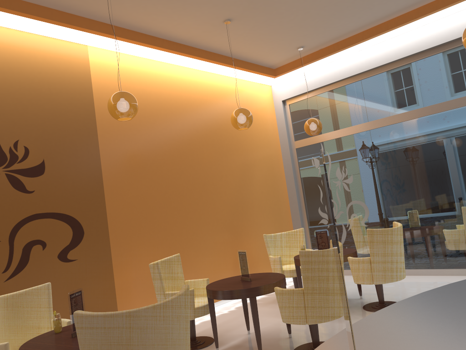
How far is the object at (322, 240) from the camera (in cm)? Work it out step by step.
Opposite edges: (322, 229), (322, 249)
Physical span ≈ 28.1 cm
Span in the image = 249 − 229 = 20 px
Focal length ≈ 400 px
Depth = focal length × physical span ÷ span in the image = 400 × 28.1 ÷ 20 = 562.0 cm
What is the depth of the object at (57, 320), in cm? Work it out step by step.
Opposite edges: (55, 310), (57, 333)
Physical span ≈ 18.3 cm
Span in the image = √((57 − 55)² + (333 − 310)²) = 23 px
Depth = focal length × physical span ÷ span in the image = 400 × 18.3 ÷ 23 = 318.3 cm
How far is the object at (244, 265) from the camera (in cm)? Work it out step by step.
Opposite edges: (241, 250), (246, 281)
Physical span ≈ 33.7 cm
Span in the image = √((246 − 241)² + (281 − 250)²) = 31 px
Depth = focal length × physical span ÷ span in the image = 400 × 33.7 ÷ 31 = 434.8 cm
